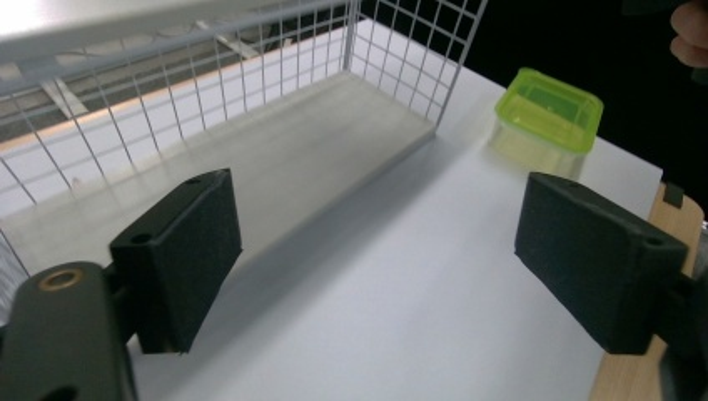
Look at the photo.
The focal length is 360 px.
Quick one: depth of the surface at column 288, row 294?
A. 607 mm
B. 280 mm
B. 280 mm
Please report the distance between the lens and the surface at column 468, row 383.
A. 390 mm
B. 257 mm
B. 257 mm
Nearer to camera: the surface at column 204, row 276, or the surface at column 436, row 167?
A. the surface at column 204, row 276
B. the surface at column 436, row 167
A. the surface at column 204, row 276
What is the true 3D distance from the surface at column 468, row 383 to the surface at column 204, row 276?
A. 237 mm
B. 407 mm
A. 237 mm
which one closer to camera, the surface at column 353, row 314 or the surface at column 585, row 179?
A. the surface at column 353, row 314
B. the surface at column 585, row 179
A. the surface at column 353, row 314
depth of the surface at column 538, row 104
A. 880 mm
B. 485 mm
B. 485 mm
